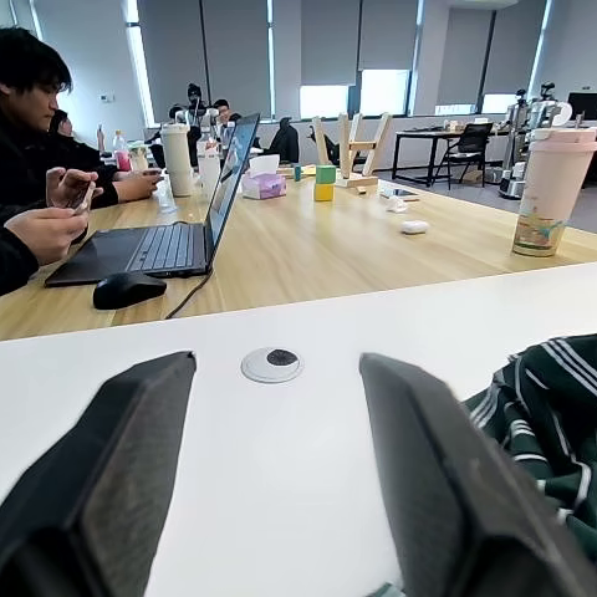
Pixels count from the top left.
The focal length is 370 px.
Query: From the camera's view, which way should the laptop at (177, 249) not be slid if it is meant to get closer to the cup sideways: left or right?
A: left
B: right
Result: A
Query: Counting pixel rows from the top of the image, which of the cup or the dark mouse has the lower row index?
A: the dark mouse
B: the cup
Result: B
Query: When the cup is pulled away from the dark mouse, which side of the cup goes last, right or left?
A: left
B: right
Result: A
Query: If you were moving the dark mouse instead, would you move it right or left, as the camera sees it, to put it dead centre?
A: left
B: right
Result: B
